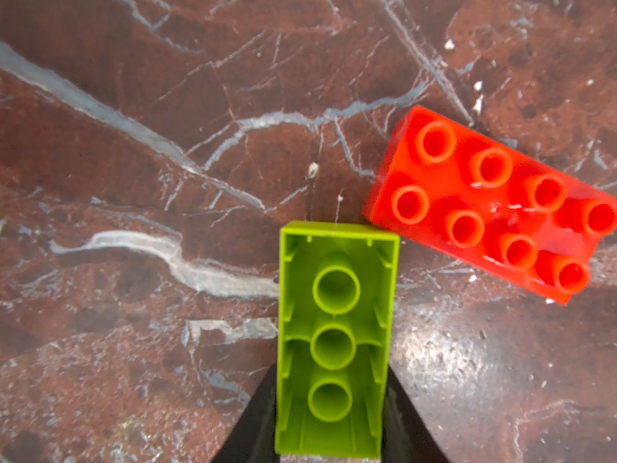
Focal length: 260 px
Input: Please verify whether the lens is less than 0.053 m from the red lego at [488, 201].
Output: No
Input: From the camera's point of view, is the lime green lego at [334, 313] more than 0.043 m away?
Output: Yes
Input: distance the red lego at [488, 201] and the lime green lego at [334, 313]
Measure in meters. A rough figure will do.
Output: ~0.05 m
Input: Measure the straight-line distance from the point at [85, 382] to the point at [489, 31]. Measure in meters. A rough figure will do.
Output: ~0.19 m
